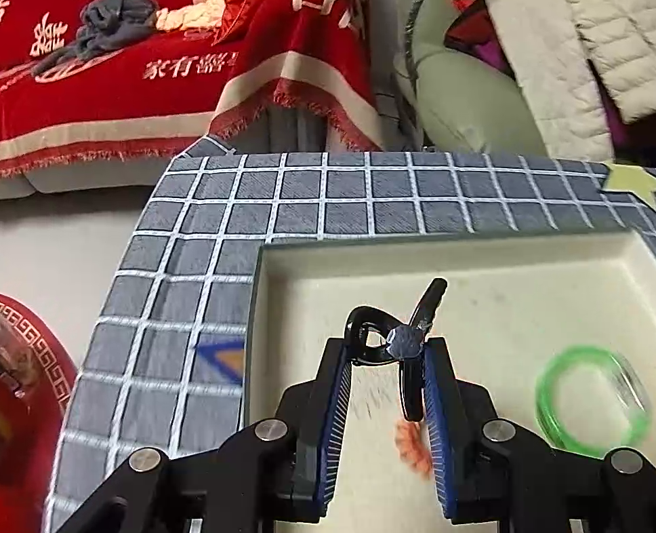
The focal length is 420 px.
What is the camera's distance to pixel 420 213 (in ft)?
1.10

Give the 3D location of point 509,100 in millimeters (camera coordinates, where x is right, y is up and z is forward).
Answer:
(290, 270, 593)

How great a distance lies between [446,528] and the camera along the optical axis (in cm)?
17.2

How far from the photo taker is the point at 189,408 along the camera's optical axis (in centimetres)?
22.6

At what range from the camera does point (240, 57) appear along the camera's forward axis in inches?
29.28

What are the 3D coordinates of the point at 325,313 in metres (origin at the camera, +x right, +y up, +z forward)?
(-0.002, -0.030, 0.267)

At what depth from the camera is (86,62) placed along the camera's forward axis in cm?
90.5

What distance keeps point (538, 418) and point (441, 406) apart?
16.2 centimetres

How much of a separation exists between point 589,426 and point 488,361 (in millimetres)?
76

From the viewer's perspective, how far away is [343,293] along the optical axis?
277mm

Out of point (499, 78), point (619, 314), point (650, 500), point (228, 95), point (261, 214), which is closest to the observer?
point (650, 500)

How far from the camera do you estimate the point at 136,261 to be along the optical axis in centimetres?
29.9

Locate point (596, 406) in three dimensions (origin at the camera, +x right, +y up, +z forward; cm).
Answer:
(15.9, -8.8, 20.5)

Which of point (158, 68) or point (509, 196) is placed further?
point (158, 68)

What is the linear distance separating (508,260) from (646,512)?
0.836ft

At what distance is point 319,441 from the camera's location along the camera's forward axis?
0.07 metres

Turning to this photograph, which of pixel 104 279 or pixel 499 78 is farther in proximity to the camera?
pixel 104 279

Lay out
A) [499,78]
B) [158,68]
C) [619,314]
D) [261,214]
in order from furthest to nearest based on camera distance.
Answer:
[158,68], [499,78], [261,214], [619,314]

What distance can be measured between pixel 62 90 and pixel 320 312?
3.393ft

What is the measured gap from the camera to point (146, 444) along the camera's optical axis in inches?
8.23

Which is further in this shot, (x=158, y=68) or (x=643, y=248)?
(x=158, y=68)

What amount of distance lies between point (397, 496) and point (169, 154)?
3.023ft

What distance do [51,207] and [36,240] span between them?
0.15 meters
